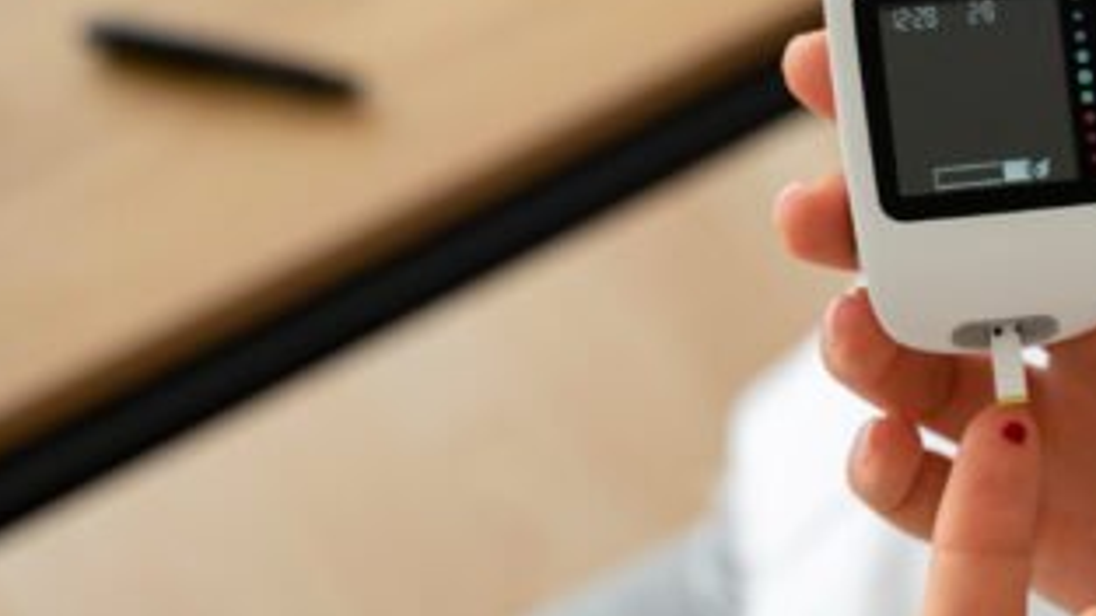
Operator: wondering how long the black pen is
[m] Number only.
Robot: 0.11
